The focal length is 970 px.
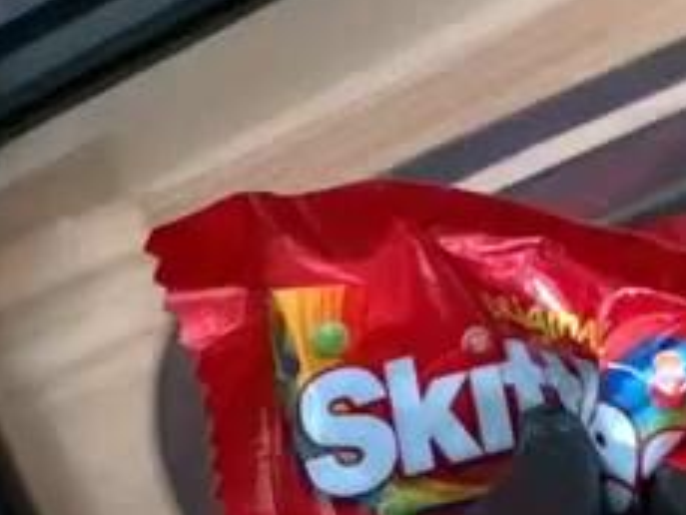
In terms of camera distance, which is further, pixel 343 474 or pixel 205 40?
pixel 205 40

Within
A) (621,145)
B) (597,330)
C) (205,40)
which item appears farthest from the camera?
(205,40)

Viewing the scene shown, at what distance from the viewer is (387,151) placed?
0.206 m

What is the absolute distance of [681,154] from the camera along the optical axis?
188mm

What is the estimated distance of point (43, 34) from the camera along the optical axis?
0.209 m

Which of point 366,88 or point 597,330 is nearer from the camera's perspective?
point 597,330

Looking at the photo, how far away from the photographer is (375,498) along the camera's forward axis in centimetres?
10.3

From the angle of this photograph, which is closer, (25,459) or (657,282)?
(657,282)

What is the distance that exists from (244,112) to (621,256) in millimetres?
129

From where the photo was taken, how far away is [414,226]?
0.342 ft

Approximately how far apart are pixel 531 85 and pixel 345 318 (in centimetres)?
11.3

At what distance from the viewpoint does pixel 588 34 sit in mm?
200

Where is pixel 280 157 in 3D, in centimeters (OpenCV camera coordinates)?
(-1.2, -2.1, 21.1)

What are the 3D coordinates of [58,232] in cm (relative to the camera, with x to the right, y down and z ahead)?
(-5.9, -0.5, 21.9)

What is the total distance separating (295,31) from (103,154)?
0.158 feet

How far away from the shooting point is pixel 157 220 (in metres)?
0.214

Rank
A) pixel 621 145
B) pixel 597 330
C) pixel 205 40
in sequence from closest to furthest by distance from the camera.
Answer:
pixel 597 330
pixel 621 145
pixel 205 40

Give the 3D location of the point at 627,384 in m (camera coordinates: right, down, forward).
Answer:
(0.028, 0.013, 0.094)

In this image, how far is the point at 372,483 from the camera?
0.103 metres

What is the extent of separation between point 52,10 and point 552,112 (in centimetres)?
10.2

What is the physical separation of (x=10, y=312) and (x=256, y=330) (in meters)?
0.127

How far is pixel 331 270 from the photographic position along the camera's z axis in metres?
0.106

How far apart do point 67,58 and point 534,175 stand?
0.096m
